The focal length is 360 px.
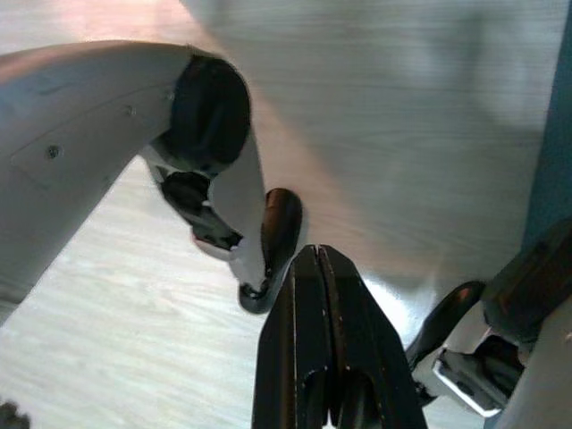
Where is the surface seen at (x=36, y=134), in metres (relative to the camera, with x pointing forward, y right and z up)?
(0.141, -0.098, 0.030)

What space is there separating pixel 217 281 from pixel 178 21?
0.43 metres

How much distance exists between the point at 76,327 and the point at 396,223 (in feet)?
2.03

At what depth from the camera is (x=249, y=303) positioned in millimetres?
520

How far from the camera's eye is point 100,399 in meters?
0.67

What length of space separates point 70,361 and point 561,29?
3.101ft

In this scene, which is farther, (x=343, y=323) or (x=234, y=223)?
(x=234, y=223)

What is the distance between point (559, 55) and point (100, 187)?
1.734 feet

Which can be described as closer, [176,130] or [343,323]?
[343,323]

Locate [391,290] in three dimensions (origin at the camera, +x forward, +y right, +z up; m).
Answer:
(0.494, 0.144, -0.111)

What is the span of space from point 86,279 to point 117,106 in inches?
23.83

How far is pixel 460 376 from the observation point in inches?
11.76

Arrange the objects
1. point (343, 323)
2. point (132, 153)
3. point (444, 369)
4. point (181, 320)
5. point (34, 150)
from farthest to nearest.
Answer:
1. point (181, 320)
2. point (444, 369)
3. point (132, 153)
4. point (34, 150)
5. point (343, 323)

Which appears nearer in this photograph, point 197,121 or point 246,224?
point 197,121

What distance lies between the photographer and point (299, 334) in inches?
2.78

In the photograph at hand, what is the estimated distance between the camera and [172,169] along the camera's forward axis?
0.28m

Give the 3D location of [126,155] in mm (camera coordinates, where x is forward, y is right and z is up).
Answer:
(189, -84, 28)

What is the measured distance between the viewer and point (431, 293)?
477 millimetres

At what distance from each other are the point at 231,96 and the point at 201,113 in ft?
0.10

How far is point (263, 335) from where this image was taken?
74 millimetres

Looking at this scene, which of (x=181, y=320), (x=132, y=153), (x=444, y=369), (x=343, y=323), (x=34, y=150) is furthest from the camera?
(x=181, y=320)

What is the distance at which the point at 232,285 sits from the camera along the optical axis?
0.58 meters

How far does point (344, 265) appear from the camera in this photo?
0.09 metres
